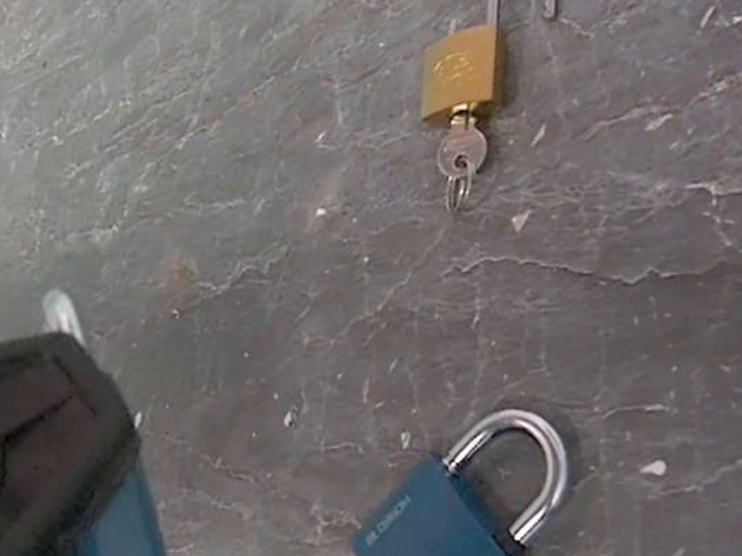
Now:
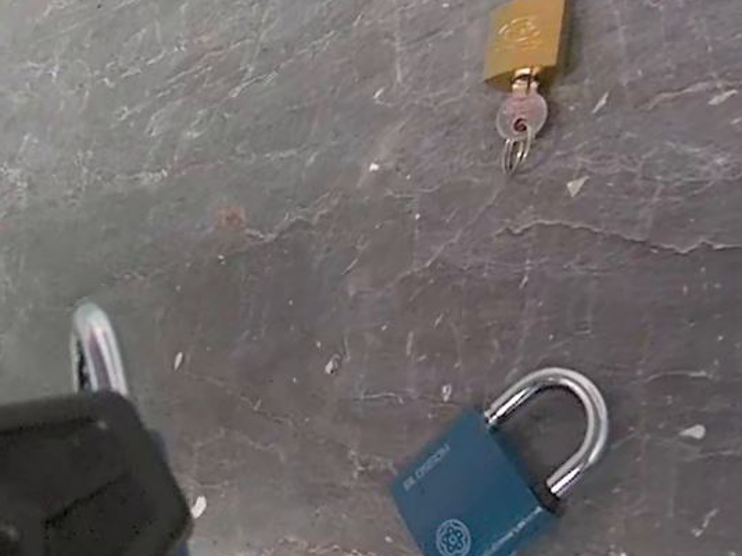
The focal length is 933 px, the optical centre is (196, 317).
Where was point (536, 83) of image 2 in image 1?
[473, 118]
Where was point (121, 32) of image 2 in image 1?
[67, 89]
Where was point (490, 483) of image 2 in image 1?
[453, 533]
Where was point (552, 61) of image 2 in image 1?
[488, 95]
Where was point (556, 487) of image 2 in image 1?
[520, 533]
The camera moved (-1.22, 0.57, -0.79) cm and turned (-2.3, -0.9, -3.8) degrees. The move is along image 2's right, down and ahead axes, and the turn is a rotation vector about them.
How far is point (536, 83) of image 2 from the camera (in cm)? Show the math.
Match in image 1: (473, 118)
Lens distortion: small, but non-square pixels can throw off triangulation
Depth by eye ≈ 28.7 cm
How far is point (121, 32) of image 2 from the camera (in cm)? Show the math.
Match in image 1: (67, 89)
Lens distortion: small, but non-square pixels can throw off triangulation
Depth by eye ≈ 48.6 cm
